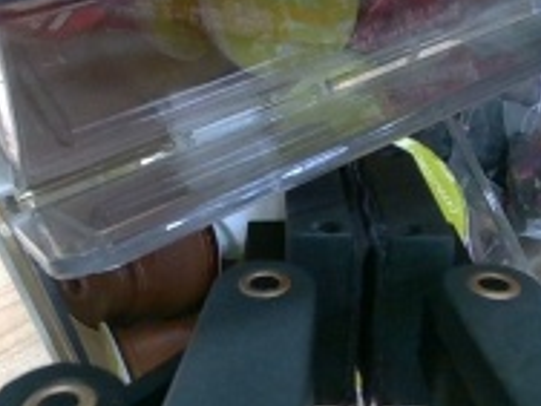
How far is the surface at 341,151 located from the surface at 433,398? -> Around 38 millimeters
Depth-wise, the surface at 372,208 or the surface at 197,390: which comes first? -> The surface at 197,390
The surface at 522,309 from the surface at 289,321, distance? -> Around 27 millimeters
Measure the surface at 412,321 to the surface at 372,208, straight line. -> Around 18 millimeters
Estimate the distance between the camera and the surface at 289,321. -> Around 71 millimeters
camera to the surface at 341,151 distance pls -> Around 95 millimeters
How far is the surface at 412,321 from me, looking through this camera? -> Around 85 millimeters
